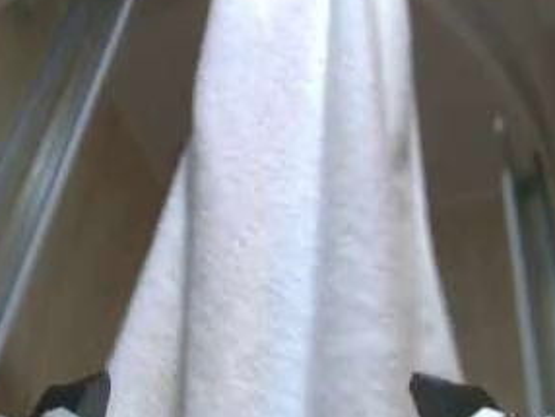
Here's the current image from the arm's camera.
Q1. depth from camera for pixel <352, 68>
Give it in cm.
A1. 47.1 cm.

Q2. depth from camera for pixel <554, 99>
Give it in cm.
A2. 131.2 cm.

Q3. depth from camera for pixel <455, 297>
Give it in cm.
A3. 136.8 cm.

